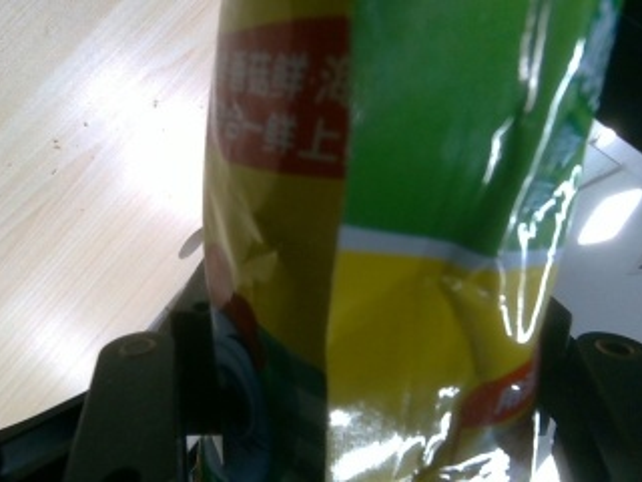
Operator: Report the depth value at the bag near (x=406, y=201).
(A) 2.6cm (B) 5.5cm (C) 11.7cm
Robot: (B)
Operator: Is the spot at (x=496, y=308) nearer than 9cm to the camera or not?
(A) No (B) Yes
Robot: (B)
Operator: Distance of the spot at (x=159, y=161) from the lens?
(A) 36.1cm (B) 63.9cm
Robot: (A)
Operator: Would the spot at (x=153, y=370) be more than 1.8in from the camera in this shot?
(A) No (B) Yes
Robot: (B)
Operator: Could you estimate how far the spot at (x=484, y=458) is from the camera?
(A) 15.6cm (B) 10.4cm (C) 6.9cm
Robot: (C)
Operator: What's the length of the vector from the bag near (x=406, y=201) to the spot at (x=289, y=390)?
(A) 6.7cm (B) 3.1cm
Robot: (B)
